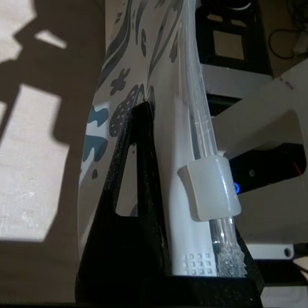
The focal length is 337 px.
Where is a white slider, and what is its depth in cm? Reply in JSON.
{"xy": [209, 186], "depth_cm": 6.7}
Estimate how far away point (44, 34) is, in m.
0.253
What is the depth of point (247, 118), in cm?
37.4
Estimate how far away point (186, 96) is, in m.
0.078
